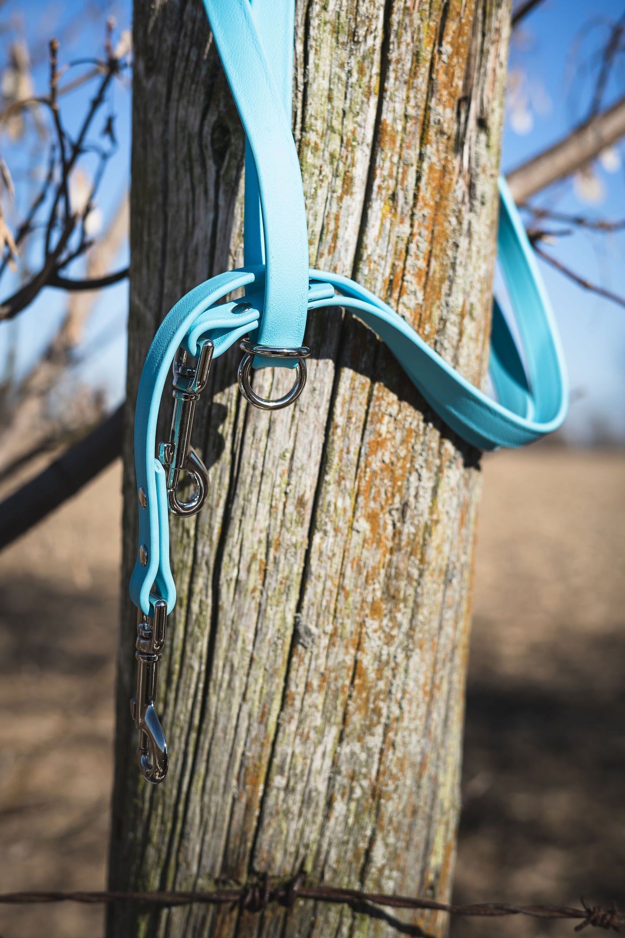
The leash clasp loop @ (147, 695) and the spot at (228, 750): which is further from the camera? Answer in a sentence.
Comparing the spot at (228, 750) and the leash clasp loop @ (147, 695), the more distant object is the spot at (228, 750).
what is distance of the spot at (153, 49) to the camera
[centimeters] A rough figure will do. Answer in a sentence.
Looking through the camera, the spot at (153, 49) is about 35 centimeters away.
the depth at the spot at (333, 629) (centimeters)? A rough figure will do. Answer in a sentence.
The estimated depth of the spot at (333, 629) from the camera is 36 centimeters.
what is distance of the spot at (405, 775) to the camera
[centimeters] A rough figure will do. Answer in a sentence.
The camera is separated from the spot at (405, 775) by 39 centimeters.
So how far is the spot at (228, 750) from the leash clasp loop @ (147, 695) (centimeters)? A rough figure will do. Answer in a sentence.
The spot at (228, 750) and the leash clasp loop @ (147, 695) are 8 centimeters apart.
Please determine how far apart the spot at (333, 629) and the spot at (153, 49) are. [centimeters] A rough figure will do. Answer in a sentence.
A straight line from the spot at (333, 629) to the spot at (153, 49) would be 26 centimeters long.
